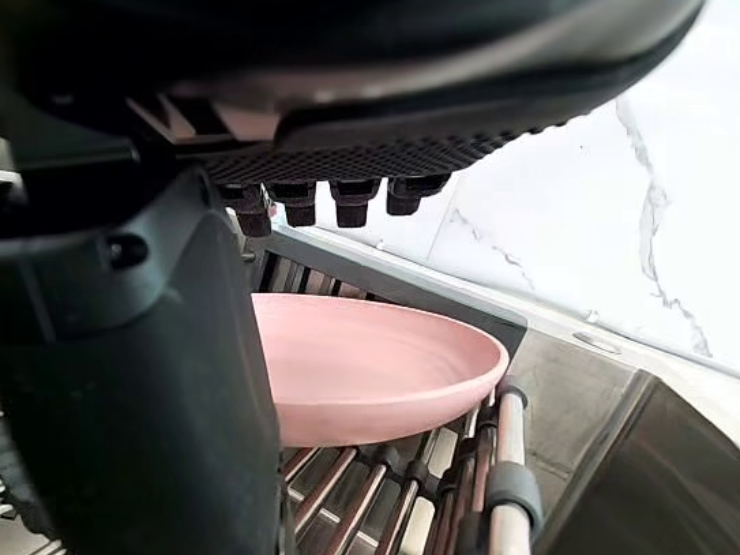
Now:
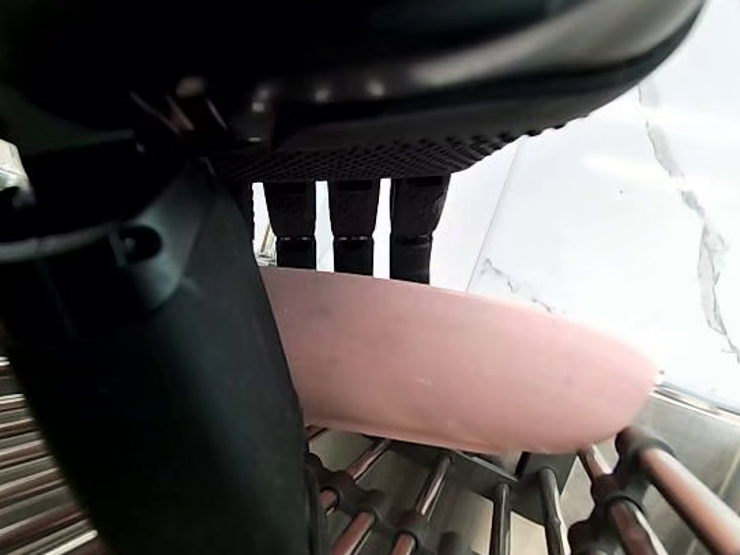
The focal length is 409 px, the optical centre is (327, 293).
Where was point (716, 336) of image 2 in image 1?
[647, 281]
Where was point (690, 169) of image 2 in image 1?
[646, 131]
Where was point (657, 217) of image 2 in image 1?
[610, 173]
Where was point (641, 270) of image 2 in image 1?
[590, 222]
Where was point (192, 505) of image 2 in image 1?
on the gripper
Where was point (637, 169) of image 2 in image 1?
[598, 126]
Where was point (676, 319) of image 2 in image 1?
[615, 267]
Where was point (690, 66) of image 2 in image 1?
hidden
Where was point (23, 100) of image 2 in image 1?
on the gripper
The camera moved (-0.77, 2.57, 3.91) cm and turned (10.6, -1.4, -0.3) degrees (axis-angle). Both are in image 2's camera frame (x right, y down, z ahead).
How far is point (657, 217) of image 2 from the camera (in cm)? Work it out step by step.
Match in image 1: (610, 173)
Lens distortion: small
With the camera's turn undone = (610, 173) rotated by (-10.6, 1.4, 0.3) degrees = (615, 252)
Shift in x = 615 − 657 = -42 px
Pixels from centre = 615 − 327 = 288 px
Depth = (focal length × move right − pixels from centre × move ahead) / shift = (409 × (-0.77) − 288 × 3.91) / (-42) = (-314.93 − 1126.08) / (-42) = -1441.01 / (-42) = 34.3 cm
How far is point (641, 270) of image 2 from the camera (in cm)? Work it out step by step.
Match in image 1: (590, 222)
Lens distortion: small
With the camera's turn undone = (590, 222) rotated by (-10.6, 1.4, 0.3) degrees = (601, 299)
Shift in x = 601 − 641 = -40 px
Pixels from centre = 601 − 327 = 274 px
Depth = (focal length × move right − pixels from centre × move ahead) / shift = (409 × (-0.77) − 274 × 3.91) / (-40) = (-314.93 − 1071.34) / (-40) = -1386.27 / (-40) = 34.7 cm
